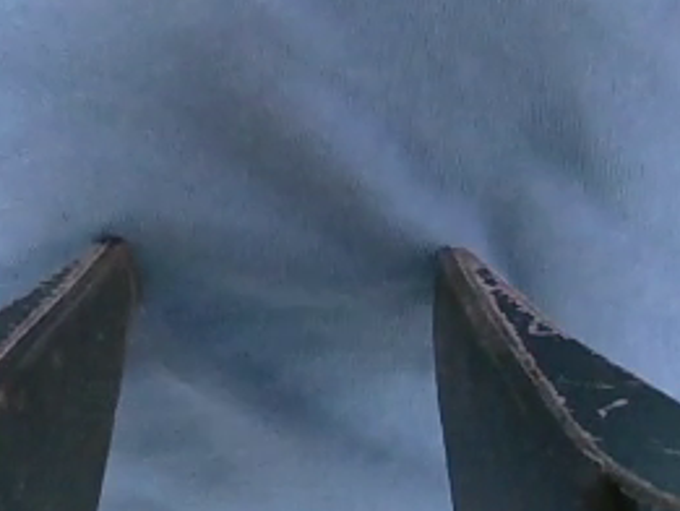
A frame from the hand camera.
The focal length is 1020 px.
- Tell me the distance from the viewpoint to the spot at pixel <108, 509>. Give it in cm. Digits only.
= 16.5
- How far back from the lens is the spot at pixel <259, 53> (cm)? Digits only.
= 14.1
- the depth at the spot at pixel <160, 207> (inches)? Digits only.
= 5.8
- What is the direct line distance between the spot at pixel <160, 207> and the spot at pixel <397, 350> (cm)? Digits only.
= 4.5
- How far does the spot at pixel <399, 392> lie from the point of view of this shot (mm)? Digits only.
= 168
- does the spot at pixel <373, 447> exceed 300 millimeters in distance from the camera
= No
